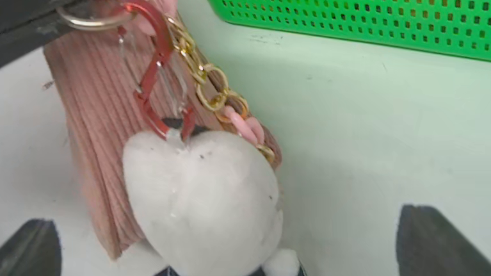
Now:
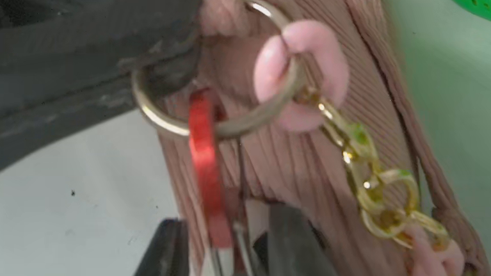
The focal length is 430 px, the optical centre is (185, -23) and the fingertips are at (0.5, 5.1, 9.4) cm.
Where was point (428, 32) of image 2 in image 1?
[210, 45]
